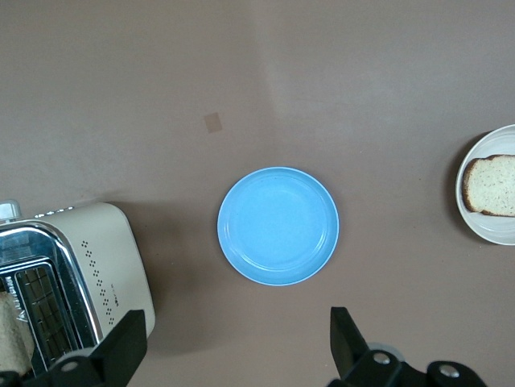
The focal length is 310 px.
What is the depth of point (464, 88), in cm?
50.6
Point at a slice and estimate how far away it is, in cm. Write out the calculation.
Pixel: (488, 177)
Endpoints: (488, 157), (488, 214)
Size in pixels = 214 − 157 = 57 px
Real size ≈ 9.4 cm
Depth = focal length × real size ÷ size in pixels = 310 × 9.4 ÷ 57 = 51.1 cm
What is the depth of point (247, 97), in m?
0.507
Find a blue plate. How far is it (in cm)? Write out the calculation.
Pixel: (278, 217)
Endpoints: (217, 226), (338, 226)
Size in pixels = 338 − 217 = 121 px
Real size ≈ 19.9 cm
Depth = focal length × real size ÷ size in pixels = 310 × 19.9 ÷ 121 = 51.0 cm
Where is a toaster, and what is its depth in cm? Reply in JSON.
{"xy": [72, 272], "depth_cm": 35.8}
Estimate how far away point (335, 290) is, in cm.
54.8
